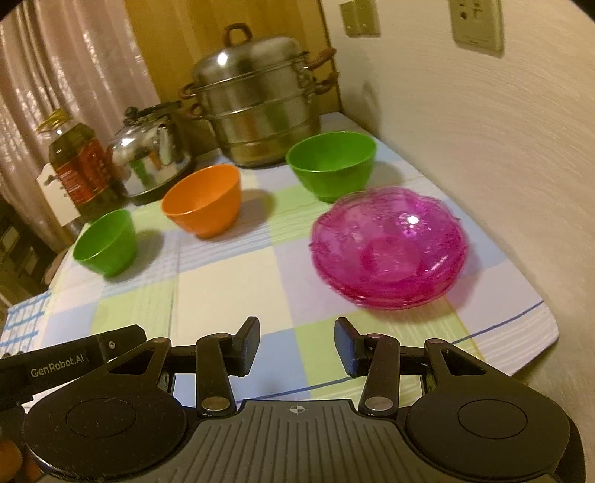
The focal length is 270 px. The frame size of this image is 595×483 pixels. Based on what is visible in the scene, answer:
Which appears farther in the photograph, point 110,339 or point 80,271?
point 80,271

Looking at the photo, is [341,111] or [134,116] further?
[341,111]

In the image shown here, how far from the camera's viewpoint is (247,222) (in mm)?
476

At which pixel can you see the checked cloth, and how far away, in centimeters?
(230, 282), 38.8 centimeters

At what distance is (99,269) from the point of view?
42.5 cm

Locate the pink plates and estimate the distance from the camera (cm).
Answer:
[388,247], 35.1 cm

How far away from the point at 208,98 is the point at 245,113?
0.096m

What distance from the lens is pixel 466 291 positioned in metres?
0.283

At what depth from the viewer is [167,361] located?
77 mm

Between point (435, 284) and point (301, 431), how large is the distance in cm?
24.8

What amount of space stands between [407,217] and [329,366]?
0.221 metres

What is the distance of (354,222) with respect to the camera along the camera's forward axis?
1.207 ft

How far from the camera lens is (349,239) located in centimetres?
35.9

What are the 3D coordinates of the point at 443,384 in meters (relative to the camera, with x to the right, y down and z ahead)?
(0.039, 0.034, 0.060)

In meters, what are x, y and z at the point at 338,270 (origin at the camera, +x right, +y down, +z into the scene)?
(0.049, 0.018, 0.318)

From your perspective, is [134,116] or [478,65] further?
[134,116]

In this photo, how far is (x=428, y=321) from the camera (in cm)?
27.2

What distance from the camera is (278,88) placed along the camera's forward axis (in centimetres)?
48.2

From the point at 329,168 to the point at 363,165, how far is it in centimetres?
12.4
